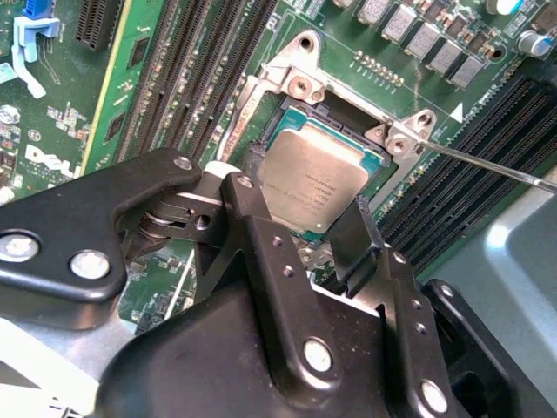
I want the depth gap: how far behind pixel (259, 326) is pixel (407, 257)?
10.8 centimeters
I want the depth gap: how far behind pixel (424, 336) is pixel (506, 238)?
7.7 centimeters
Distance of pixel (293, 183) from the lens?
14.6 centimeters
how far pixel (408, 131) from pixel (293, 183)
5.0 centimeters
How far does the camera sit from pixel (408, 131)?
13.6 centimeters
